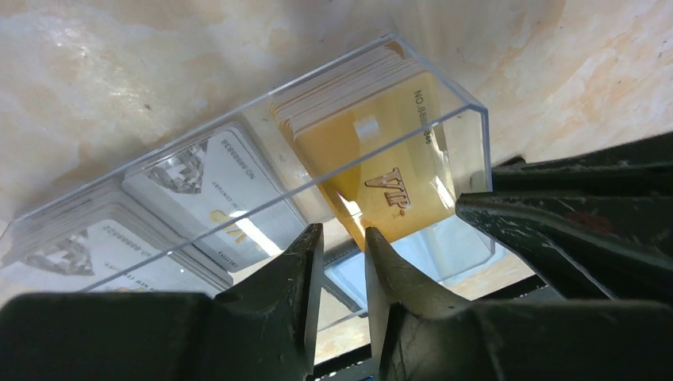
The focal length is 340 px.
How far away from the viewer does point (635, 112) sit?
212 mm

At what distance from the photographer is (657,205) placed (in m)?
0.07

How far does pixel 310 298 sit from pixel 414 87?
76 millimetres

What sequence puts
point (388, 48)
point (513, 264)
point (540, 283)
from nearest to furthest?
1. point (388, 48)
2. point (513, 264)
3. point (540, 283)

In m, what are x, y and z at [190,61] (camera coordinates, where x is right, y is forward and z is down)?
(-0.057, 0.127, -0.048)

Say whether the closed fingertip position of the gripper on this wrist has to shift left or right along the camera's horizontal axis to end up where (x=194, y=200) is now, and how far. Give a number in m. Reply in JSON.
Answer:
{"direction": "left", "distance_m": 0.069}

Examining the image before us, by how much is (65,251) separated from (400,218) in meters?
0.14

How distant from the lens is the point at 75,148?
0.14 meters

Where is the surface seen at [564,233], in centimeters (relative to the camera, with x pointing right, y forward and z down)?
(6.6, 10.1, 1.3)

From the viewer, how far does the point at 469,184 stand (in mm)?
138

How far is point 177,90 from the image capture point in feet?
0.44

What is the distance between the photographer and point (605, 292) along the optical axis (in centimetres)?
10.0

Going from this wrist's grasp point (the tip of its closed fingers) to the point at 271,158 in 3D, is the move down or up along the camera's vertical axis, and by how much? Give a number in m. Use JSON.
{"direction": "up", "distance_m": 0.035}

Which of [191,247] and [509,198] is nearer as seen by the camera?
[509,198]

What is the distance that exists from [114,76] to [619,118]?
273 millimetres

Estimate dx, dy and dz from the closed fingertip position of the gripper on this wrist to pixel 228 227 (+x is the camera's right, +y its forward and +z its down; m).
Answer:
(-0.059, 0.030, 0.000)

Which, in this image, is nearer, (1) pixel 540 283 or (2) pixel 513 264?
(2) pixel 513 264

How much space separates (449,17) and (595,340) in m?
0.14

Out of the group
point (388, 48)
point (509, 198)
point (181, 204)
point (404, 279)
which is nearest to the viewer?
point (404, 279)

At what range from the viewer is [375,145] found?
123 millimetres

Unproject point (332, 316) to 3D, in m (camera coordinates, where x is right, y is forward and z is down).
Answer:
(-0.009, 0.297, 0.109)

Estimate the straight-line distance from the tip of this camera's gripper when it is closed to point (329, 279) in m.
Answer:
0.10

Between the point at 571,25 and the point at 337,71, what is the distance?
114mm

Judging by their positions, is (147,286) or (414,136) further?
(147,286)

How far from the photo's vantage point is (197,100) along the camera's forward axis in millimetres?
138

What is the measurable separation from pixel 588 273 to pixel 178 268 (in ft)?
0.53

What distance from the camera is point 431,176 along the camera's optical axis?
0.14 metres
